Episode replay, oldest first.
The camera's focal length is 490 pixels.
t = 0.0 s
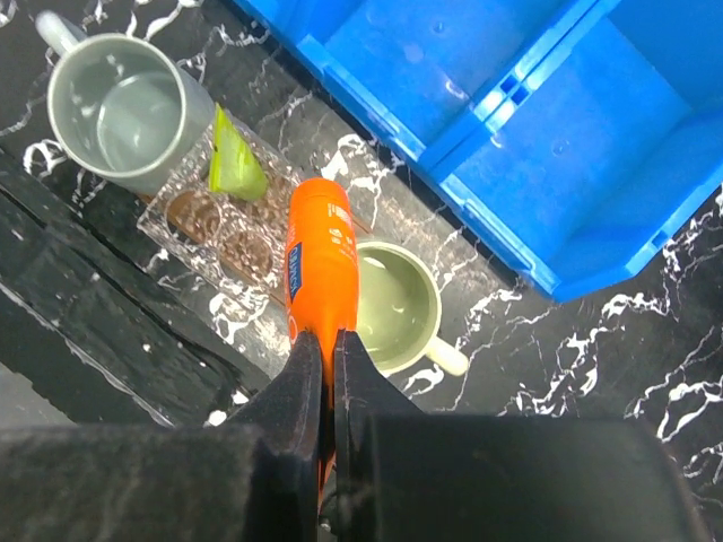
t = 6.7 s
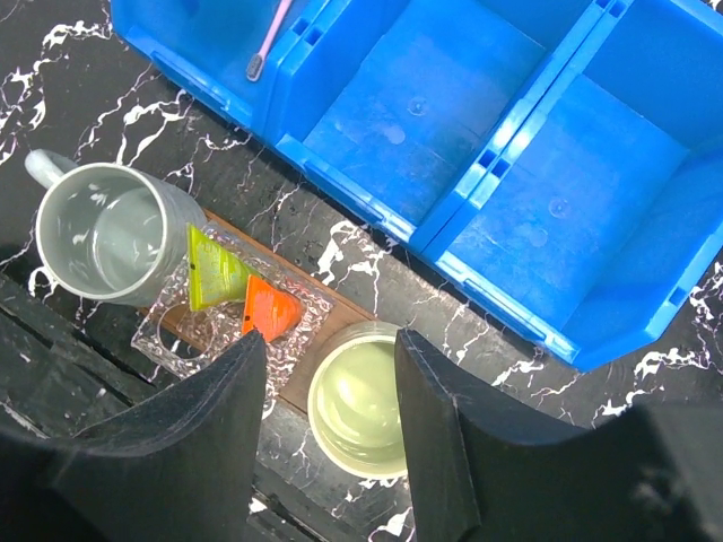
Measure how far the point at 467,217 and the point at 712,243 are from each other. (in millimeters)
Close to 157 mm.
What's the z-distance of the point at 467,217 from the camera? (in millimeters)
Looks like 333 mm.
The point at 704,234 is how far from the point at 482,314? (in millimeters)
The distance is about 168 mm.
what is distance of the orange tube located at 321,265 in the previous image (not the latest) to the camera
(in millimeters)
168 mm from the camera.
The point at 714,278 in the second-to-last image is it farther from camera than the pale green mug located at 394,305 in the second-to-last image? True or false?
True.
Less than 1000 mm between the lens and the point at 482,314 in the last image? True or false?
True.
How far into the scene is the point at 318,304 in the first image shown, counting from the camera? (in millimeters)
Estimated at 154 mm.
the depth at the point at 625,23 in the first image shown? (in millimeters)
435 mm.
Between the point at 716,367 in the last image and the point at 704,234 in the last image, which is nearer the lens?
It looks like the point at 704,234 in the last image is nearer.
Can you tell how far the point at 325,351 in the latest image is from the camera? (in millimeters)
Maybe 332 mm.
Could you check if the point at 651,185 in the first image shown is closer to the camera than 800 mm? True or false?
True.
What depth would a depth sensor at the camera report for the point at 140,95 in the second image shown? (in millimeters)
It's about 435 mm away.
